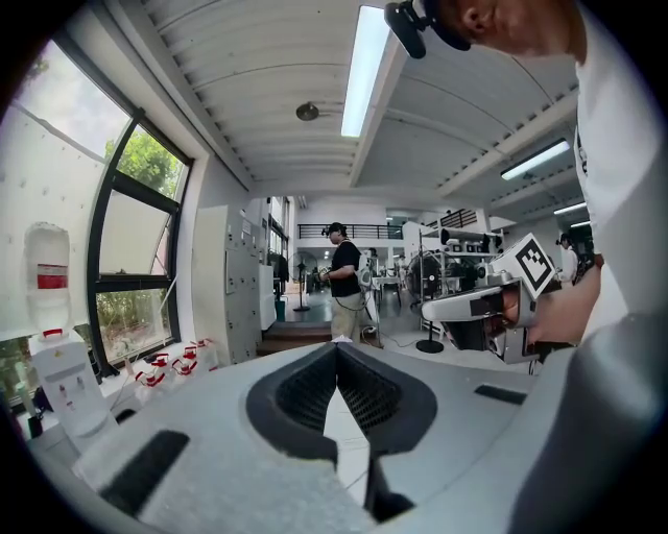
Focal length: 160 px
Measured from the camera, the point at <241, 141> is 163 cm away.
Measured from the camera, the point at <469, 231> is 240 cm away.
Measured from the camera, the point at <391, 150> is 195 cm away.
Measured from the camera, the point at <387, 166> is 233 cm away.
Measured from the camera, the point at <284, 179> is 270 cm away.
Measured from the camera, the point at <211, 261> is 136 cm away.
